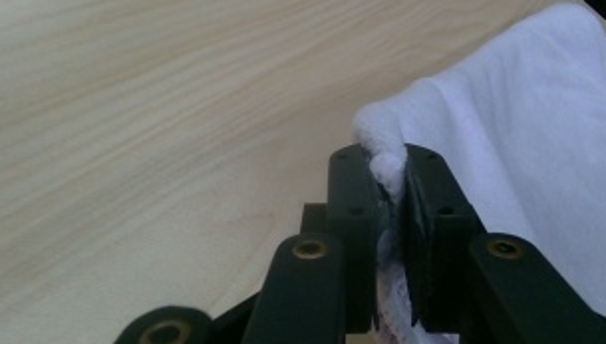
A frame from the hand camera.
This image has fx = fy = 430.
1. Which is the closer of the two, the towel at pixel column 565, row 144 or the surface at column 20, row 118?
the surface at column 20, row 118
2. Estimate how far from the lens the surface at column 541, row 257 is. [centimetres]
around 6.5 centimetres
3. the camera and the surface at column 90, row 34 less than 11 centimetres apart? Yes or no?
no
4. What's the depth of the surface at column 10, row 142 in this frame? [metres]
around 0.155 metres
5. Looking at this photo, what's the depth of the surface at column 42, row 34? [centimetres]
around 17.9 centimetres
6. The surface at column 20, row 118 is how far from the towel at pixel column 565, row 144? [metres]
around 0.280 metres
